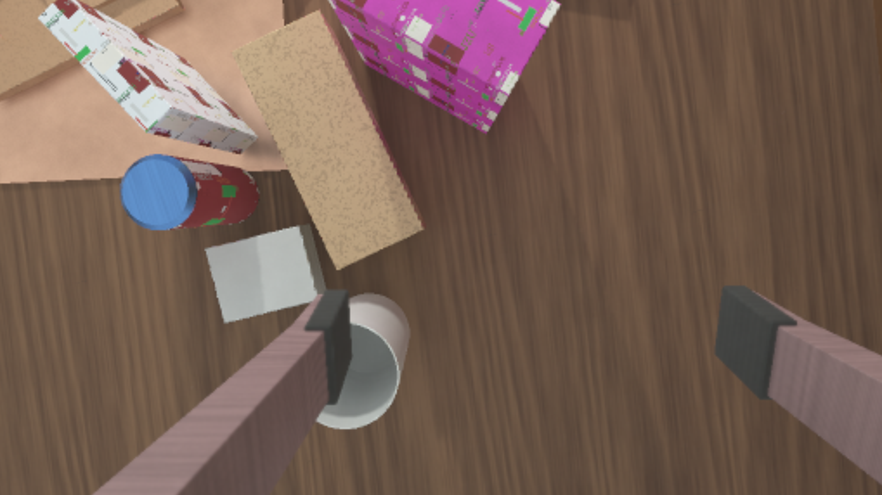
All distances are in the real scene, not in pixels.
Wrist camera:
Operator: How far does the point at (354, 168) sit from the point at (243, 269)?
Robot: around 13.5 centimetres
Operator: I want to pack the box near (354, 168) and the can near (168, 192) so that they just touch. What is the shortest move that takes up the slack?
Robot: around 4.5 centimetres
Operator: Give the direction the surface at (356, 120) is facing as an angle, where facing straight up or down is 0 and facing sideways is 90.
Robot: around 0°
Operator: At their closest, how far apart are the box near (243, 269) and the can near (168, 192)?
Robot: around 1.7 centimetres
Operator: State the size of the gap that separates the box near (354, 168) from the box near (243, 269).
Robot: around 1.8 centimetres
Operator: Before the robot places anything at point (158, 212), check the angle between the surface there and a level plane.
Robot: around 0°
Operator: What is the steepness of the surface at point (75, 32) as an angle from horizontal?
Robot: around 0°
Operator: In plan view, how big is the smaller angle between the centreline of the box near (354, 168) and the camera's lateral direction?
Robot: around 65°
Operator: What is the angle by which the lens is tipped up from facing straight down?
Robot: around 5°
